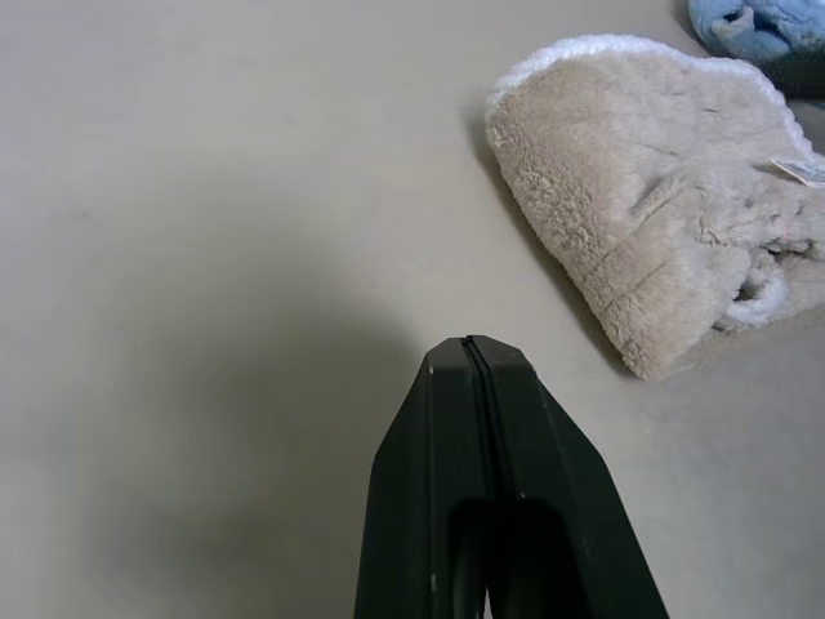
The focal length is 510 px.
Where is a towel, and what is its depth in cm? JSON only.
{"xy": [643, 194], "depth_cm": 14.5}
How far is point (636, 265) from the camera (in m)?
0.141
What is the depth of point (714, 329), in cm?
14.9
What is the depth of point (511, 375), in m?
0.074
